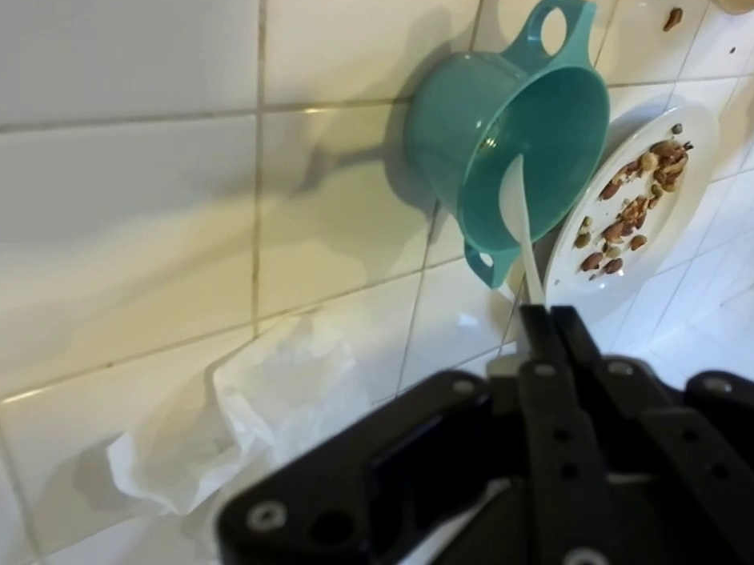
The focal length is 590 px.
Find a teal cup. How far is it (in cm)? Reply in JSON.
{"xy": [443, 140], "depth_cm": 26.0}
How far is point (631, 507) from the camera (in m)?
0.089
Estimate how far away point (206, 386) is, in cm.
30.6
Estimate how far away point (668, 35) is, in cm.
40.2
